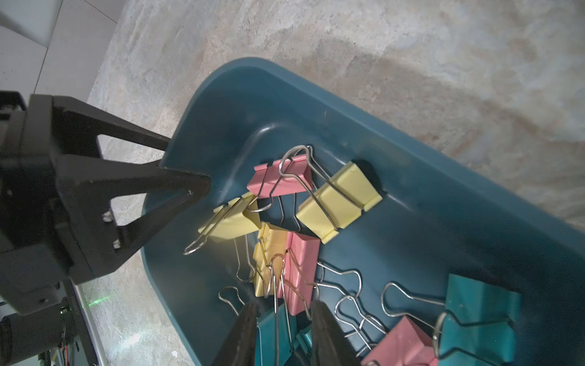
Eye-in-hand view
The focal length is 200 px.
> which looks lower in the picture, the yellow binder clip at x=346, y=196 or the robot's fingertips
The robot's fingertips
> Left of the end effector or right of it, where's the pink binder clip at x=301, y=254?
Right
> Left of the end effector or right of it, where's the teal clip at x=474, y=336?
Right
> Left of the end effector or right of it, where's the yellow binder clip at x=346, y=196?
Right
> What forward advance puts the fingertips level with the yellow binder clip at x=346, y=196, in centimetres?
5.8 centimetres
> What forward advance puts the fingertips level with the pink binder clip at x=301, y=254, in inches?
2.0 inches
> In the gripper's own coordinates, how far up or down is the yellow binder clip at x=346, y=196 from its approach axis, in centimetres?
2.6 centimetres up
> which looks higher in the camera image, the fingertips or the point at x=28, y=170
The point at x=28, y=170
